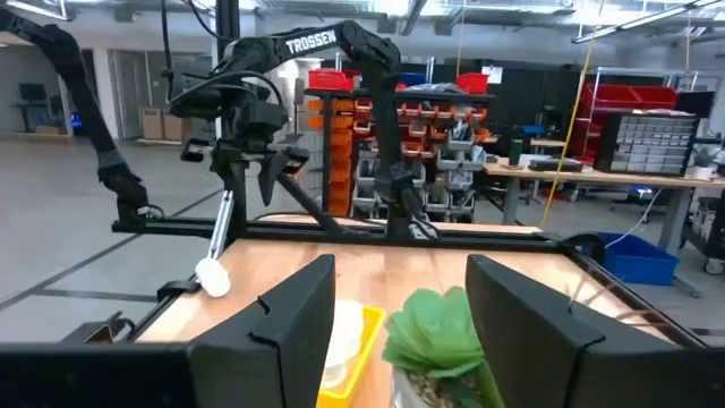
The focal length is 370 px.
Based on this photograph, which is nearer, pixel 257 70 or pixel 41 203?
pixel 257 70

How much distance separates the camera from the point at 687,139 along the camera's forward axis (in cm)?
229.3

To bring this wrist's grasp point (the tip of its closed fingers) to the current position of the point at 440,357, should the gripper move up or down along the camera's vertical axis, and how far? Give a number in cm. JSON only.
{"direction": "down", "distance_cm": 7.8}

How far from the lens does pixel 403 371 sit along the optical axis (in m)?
0.25

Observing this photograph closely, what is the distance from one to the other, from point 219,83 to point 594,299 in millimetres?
689

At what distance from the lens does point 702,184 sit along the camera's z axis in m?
2.25

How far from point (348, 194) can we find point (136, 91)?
4.01 metres

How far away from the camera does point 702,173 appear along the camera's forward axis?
2.43m

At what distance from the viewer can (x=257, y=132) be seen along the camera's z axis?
0.54 metres

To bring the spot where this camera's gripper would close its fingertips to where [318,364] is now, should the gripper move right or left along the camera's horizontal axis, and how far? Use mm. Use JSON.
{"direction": "left", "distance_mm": 21}

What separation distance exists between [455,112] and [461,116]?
0.04 m

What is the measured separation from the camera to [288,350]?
2.48 inches

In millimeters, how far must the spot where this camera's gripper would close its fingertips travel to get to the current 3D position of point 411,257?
648

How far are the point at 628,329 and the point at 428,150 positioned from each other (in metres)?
2.39

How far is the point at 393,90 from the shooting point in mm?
706

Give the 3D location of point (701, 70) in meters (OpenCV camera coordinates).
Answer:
(3.949, -1.572, 4.255)

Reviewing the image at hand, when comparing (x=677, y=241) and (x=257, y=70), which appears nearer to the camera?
(x=257, y=70)

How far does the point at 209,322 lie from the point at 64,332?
72.29 inches

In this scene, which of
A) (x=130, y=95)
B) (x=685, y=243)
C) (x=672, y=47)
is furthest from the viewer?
(x=130, y=95)

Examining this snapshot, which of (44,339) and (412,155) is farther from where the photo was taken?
(412,155)

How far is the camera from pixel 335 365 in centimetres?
33.1

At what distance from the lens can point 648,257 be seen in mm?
2434

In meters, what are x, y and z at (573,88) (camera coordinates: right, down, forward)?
(2.462, -1.365, 4.272)

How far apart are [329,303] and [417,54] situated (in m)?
4.91

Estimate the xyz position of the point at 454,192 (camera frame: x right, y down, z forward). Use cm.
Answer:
(59.0, -8.6, 238.3)

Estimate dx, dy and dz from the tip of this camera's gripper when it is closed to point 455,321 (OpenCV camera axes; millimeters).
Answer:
(55, 64, 152)

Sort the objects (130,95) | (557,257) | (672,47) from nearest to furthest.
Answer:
(557,257) → (672,47) → (130,95)
